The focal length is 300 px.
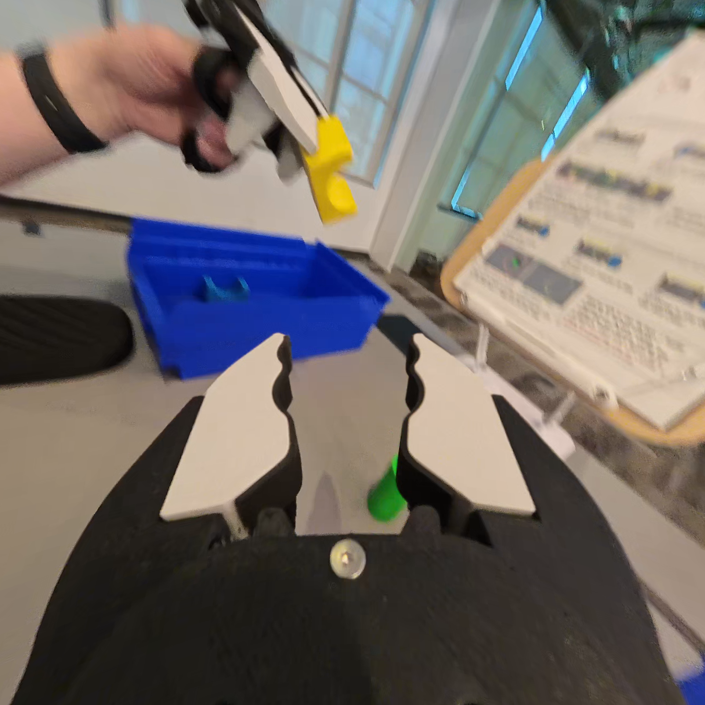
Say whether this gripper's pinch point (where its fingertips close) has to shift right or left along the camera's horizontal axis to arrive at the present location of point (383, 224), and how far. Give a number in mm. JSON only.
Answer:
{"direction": "right", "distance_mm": 370}

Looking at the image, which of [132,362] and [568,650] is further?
[132,362]

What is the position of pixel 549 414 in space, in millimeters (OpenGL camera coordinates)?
(308, -97, -463)

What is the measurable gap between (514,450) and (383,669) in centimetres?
5.3

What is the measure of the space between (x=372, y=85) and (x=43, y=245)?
3.279 metres

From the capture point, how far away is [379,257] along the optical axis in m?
3.627

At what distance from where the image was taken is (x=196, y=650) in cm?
4.1

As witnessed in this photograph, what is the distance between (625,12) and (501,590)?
453.6 centimetres

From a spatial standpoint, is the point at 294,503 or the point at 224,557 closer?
the point at 224,557

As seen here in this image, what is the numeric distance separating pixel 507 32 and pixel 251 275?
12.232ft

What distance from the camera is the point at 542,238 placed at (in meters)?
0.386

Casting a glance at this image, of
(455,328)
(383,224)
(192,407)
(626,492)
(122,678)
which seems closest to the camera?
(122,678)

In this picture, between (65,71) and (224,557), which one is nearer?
(224,557)

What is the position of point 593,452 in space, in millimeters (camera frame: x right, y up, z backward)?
(1482, -612, -1815)

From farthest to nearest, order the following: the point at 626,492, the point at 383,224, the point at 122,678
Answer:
the point at 383,224 > the point at 626,492 > the point at 122,678

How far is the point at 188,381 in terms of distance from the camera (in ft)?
1.063

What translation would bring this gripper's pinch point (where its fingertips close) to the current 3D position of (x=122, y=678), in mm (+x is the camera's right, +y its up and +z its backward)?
(-28, -49, 107)

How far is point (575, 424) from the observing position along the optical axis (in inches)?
79.71

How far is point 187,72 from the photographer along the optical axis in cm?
20.3

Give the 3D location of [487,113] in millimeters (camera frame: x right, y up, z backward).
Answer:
(1612, 2857, -3533)

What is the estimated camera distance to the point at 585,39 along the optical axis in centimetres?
347.3

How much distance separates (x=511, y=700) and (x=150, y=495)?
0.070 metres

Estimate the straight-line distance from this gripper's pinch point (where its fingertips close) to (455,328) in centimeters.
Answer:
281.5

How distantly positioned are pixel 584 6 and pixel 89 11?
4.296 metres

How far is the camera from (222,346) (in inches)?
12.44

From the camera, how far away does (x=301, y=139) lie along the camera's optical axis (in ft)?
0.593

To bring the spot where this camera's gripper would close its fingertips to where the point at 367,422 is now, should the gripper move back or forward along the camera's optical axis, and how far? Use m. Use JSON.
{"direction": "forward", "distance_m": 0.220}
